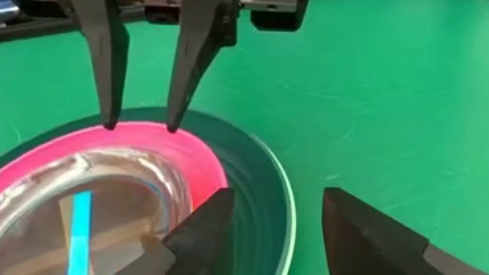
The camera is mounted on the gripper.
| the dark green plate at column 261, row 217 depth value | 27 cm |
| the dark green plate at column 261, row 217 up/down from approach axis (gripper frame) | 9 cm down |
